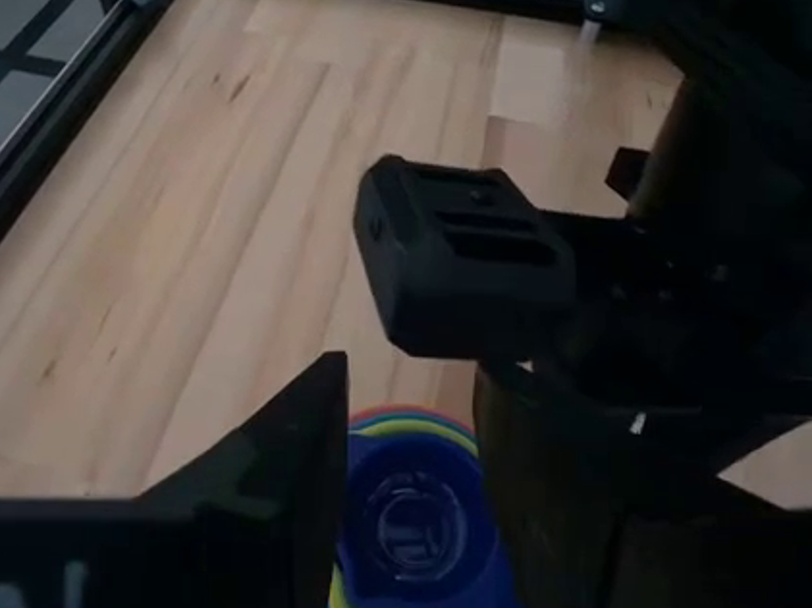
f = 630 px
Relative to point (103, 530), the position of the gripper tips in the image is higher.
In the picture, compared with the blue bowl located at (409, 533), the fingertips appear higher.
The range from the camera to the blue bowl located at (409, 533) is 20.3 cm.
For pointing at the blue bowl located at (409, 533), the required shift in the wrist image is down.
